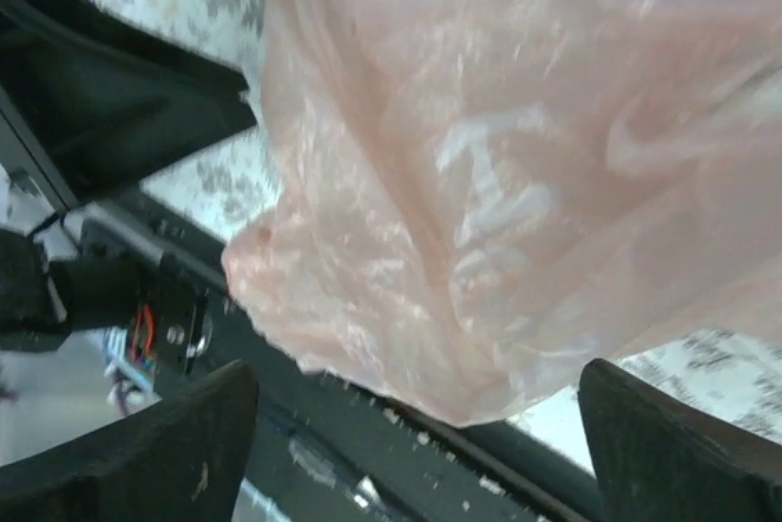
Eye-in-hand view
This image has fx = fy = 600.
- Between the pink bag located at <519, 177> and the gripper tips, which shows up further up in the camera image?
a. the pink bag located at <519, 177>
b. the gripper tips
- a. the pink bag located at <519, 177>
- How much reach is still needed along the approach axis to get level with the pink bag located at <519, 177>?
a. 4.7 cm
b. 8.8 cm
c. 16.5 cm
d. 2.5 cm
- b. 8.8 cm
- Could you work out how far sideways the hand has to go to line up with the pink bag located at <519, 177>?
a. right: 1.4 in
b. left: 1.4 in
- a. right: 1.4 in
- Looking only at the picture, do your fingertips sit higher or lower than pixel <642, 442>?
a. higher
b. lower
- a. higher
